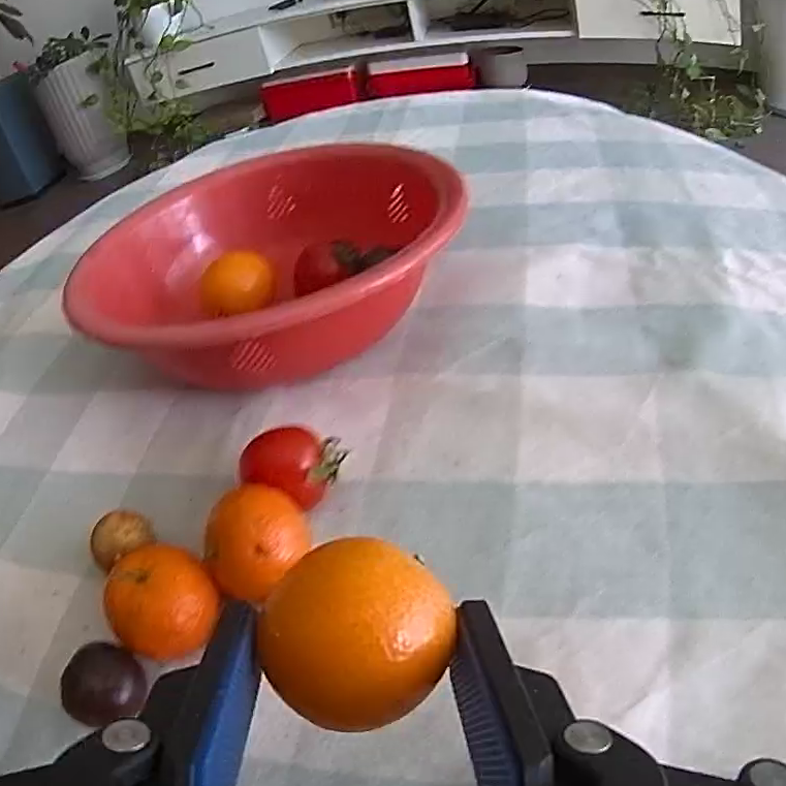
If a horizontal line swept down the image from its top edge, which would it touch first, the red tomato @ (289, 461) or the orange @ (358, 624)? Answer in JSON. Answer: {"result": "the red tomato"}
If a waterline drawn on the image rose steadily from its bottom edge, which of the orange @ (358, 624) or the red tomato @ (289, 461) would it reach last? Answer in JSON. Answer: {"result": "the red tomato"}
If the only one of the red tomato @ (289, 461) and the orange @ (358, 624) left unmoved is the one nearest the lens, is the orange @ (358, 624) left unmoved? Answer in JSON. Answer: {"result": "yes"}
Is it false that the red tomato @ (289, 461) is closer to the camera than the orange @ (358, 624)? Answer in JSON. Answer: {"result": "yes"}
